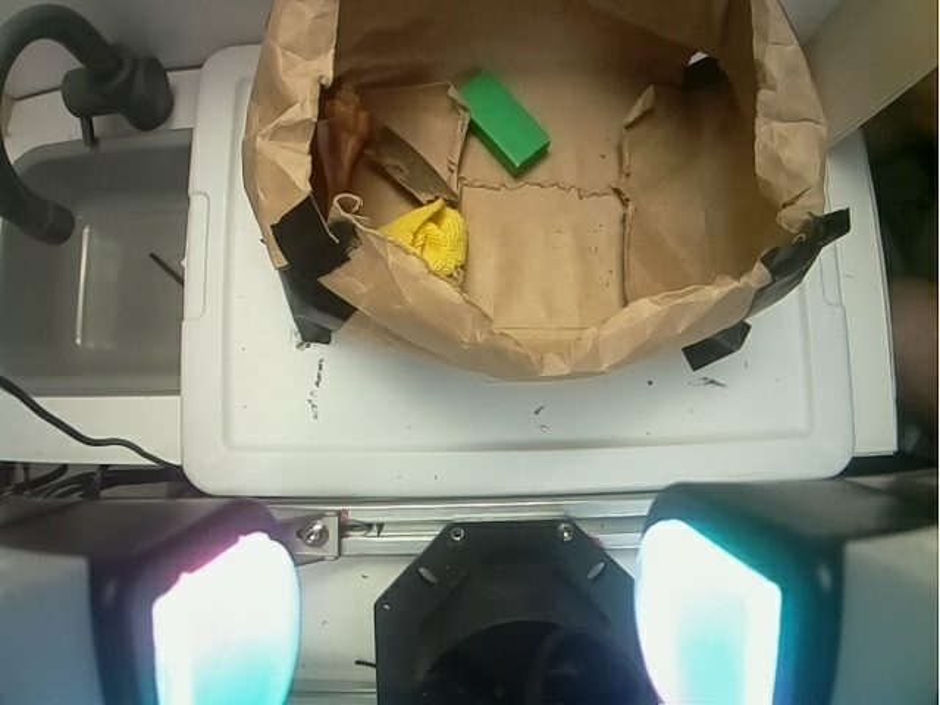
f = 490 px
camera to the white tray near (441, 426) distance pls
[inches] 11.5 inches
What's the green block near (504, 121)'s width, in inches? 1.3 inches
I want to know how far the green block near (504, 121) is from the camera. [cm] 29.8 centimeters
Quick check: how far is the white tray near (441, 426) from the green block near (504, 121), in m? 0.193 meters
